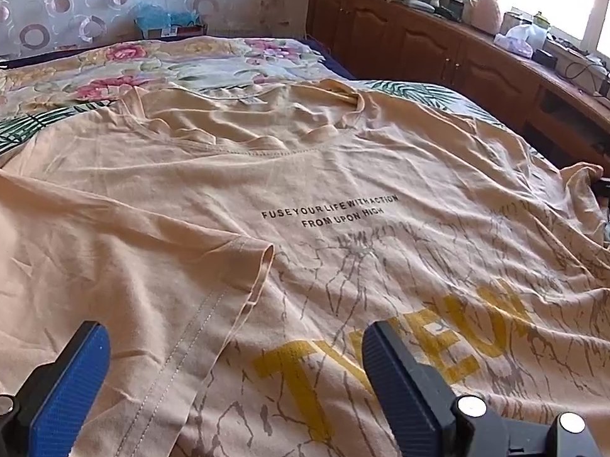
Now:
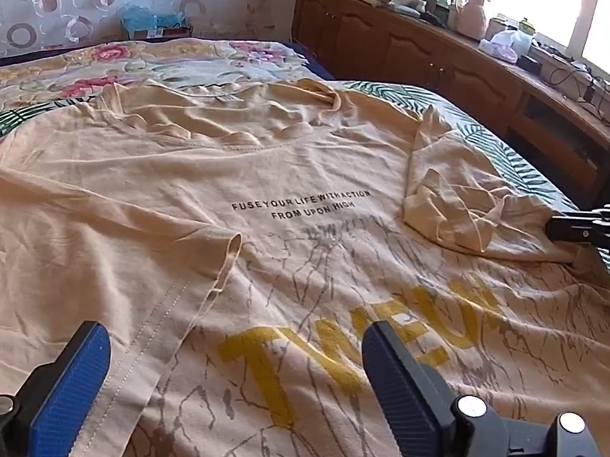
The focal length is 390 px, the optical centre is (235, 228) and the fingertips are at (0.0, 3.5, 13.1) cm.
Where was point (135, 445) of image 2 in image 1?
out of view
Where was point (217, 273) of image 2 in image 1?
[250, 285]
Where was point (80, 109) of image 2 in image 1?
[101, 114]
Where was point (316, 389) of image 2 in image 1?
[353, 403]
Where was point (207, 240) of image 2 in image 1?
[240, 252]
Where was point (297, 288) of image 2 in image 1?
[330, 300]
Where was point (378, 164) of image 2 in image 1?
[404, 167]
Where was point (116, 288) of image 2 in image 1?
[148, 303]
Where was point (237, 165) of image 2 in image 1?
[264, 171]
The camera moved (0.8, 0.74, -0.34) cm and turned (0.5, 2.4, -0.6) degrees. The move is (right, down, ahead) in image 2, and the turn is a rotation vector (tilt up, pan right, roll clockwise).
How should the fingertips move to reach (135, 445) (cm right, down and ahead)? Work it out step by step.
In image 1: out of view, so can't triangulate
Depth ≈ 12.6 cm
Right of the camera ≈ -3.7 cm
Down from the camera ≈ 8.1 cm
From the fingertips = (right, down, depth) − fingertips = (-3.7, 8.1, 12.6) − (0.0, 3.5, 13.1) = (-3.7, 4.6, -0.5) cm
Between the fingers? no
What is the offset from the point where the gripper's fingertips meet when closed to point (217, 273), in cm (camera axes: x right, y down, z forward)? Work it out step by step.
In image 1: (250, 285)
Lens distortion: small
Without the rotation = (250, 285) rotated by (-0.5, -2.4, 0.6) degrees = (233, 289)
Parallax in x = 233 − 217 = 16 px
Pixels from centre = 233 − 235 = -2 px
Depth = (focal length × move right − pixels from centre × move ahead) / parallax = (390 × 0.8 − (-2) × (-0.34)) / 16 = (312 − 0.68) / 16 = 311.32 / 16 = 19.5 cm
Right of the camera = (x − centre x) × depth / focal length = (217 − 235) × 19.5 / 390 = -0.9 cm
Down from the camera = (y − centre y) × depth / focal length = (273 − 228) × 19.5 / 390 = 2.2 cm
From the fingertips = (right, down, depth) − fingertips = (-0.9, 2.2, 19.5) − (0.0, 3.5, 13.1) = (-0.9, -1.3, 6.4) cm
Between the fingers? no
